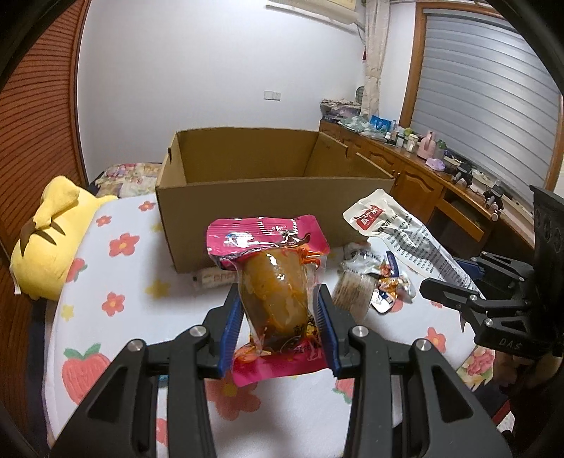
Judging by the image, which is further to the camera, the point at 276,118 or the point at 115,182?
the point at 276,118

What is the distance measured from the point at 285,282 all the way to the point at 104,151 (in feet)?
7.611

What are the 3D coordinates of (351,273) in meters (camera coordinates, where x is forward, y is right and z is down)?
(0.262, 0.090, 0.050)

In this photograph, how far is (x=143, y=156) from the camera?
169.3 cm

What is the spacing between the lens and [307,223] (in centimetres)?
14.9

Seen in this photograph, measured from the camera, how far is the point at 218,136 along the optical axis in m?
0.374

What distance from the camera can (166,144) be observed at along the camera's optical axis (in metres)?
1.733

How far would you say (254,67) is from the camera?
5.150ft

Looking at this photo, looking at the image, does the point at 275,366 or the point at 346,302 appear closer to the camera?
the point at 275,366

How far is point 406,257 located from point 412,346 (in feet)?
0.397

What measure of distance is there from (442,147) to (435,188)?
480 millimetres

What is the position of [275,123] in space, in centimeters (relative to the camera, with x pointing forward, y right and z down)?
(202.1, -4.7, -112.7)

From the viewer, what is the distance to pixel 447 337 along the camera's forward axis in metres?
0.211

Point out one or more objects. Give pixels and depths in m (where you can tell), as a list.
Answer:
- yellow plush toy (49,236)
- pink snack pack (273,282): 0.102 m
- flowered tablecloth (116,282): 0.218 m
- wooden cabinet (423,176): 1.168 m
- open cardboard box (268,211)

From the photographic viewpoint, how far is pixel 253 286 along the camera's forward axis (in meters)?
0.103

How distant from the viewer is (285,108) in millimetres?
1949

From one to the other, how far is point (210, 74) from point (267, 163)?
1.738 metres

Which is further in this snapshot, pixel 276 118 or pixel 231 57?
pixel 276 118
